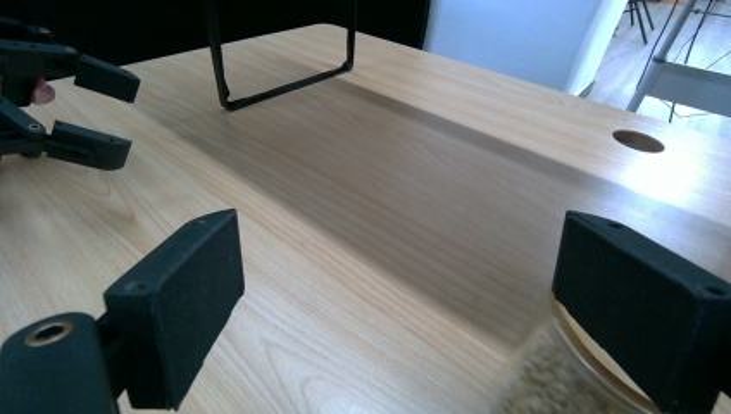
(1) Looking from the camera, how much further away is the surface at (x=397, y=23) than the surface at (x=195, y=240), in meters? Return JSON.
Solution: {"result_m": 1.724}
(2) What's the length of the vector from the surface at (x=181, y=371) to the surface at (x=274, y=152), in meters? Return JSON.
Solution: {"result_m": 0.286}
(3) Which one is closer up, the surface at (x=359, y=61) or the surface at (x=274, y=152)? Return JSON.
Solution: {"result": "surface at (x=274, y=152)"}
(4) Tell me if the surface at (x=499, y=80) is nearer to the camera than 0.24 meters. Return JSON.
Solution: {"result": false}
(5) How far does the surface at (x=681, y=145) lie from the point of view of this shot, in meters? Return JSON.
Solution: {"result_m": 0.402}
